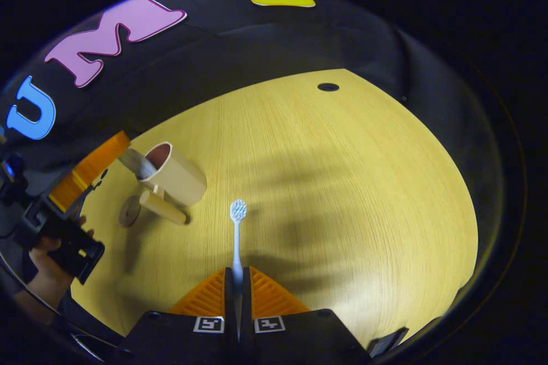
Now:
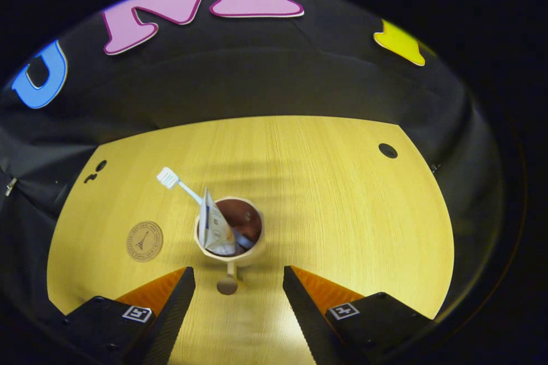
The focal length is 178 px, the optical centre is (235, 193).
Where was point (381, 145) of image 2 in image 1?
[320, 85]
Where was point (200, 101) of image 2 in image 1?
[159, 101]
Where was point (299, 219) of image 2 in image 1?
[233, 159]
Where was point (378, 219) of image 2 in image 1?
[319, 140]
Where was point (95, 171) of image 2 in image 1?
[100, 178]
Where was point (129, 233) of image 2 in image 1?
[121, 209]
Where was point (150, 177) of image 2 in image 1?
hidden
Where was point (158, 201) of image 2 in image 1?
hidden
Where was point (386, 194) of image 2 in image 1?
[326, 119]
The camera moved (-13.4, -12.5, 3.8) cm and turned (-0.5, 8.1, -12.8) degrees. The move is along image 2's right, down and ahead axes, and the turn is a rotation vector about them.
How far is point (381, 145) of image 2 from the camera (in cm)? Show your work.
Same point in image 1: (320, 85)
Lens distortion: too large to triangulate
Estimated depth ≈ 32.0 cm
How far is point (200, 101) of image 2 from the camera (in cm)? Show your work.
Same point in image 1: (159, 101)
Lens distortion: too large to triangulate
Estimated depth ≈ 37.4 cm
